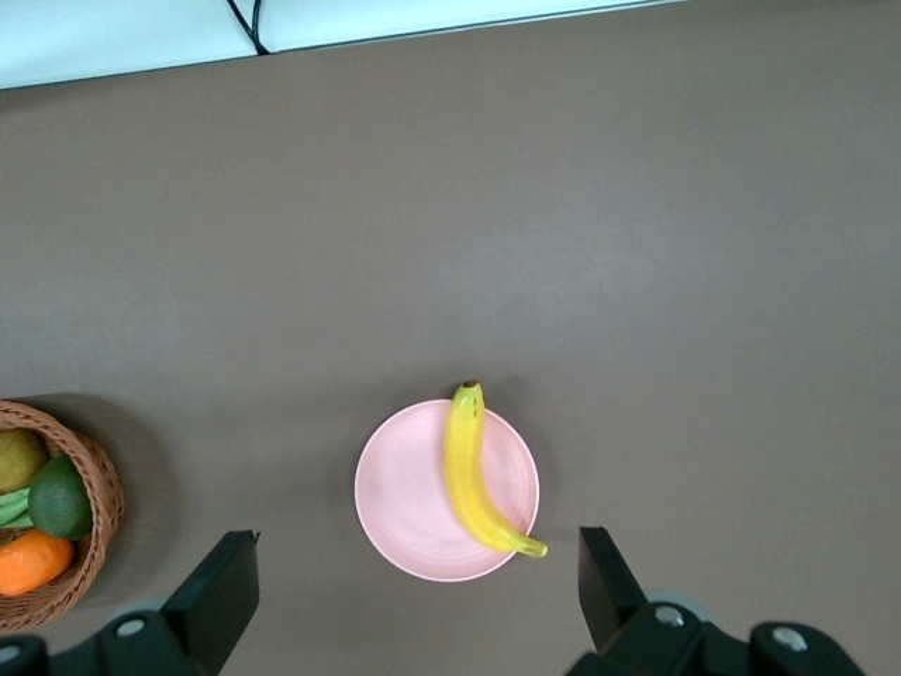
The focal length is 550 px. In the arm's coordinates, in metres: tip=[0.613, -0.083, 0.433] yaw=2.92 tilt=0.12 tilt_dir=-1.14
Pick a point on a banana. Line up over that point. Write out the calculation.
Banana: at (477, 475)
Going straight down, the gripper lands at: (468, 392)
Gap right in the picture ≈ 0.008 m
Gap up in the picture ≈ -0.091 m
Picture right, in the arm's axes = (cos(yaw), sin(yaw)) = (cos(2.92), sin(2.92)) = (-0.976, 0.220)
Picture up, in the arm's axes = (-sin(yaw), cos(yaw)) = (-0.220, -0.976)
Move = gap right · picture right + gap up · picture up = 0.008 · (-0.976, 0.220) + (-0.091) · (-0.220, -0.976) = (0.012, 0.091) m
Target = tip + move = (0.613, -0.083) + (0.012, 0.091) = (0.625, 0.008) m
Distance to move = √(0.012² + 0.091²) = 0.092 m
Already lined up (within 0.02 m)? 0.092 ≥ 0.02, so no
